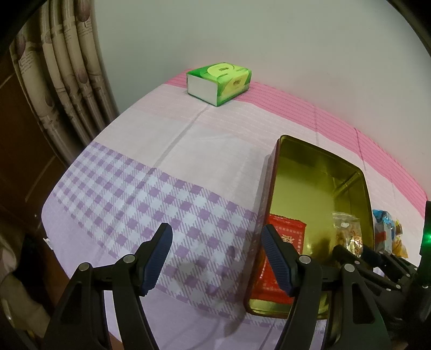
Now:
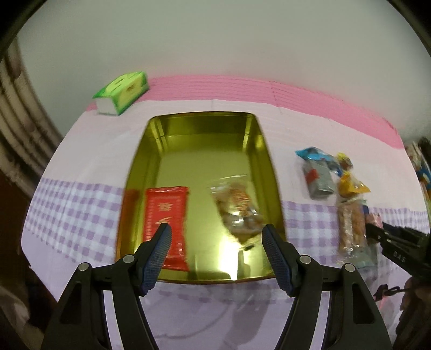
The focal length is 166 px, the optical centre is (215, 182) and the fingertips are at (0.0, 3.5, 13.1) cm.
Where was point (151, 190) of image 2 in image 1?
[274, 217]
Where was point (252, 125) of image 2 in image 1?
[355, 179]
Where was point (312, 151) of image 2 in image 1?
[384, 214]
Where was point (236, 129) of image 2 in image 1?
[336, 174]
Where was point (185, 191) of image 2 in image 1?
[304, 228]
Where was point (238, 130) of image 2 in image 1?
[337, 175]
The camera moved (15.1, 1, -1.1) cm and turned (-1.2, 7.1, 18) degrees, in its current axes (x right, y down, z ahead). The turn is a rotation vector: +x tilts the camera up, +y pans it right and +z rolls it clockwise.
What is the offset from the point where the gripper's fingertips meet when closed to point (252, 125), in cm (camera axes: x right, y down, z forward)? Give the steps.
Match in image 1: (355, 179)
Lens distortion: too large to triangulate
Depth by eye ≈ 25.9 cm
Right of the camera ≈ 6.0 cm
Down from the camera ≈ -9.4 cm
From the fingertips = (right, down, depth) - fingertips = (6.0, -9.4, 25.9) - (0.0, 3.5, 13.1) = (6.0, -12.9, 12.8) cm
Between the fingers? no
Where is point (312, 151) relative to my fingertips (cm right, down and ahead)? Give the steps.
Match in image 1: (384, 214)
Lens distortion: too large to triangulate
Depth by eye ≈ 24.2 cm
Right of the camera ≈ 16.3 cm
Down from the camera ≈ -5.3 cm
From the fingertips = (right, down, depth) - fingertips = (16.3, -5.3, 24.2) - (0.0, 3.5, 13.1) = (16.3, -8.8, 11.1) cm
Between the fingers? no
